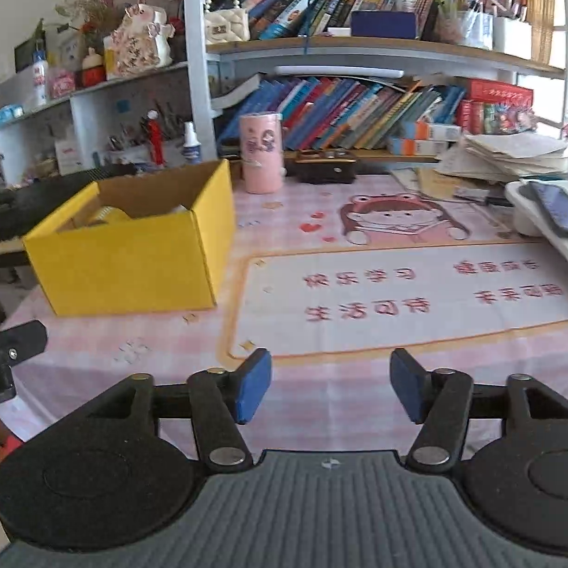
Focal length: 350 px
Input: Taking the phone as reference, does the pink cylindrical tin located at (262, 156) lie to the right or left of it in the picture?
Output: left
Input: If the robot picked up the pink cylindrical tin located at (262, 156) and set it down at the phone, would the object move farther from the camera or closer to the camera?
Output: closer
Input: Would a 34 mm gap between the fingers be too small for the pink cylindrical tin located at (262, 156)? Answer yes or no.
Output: yes
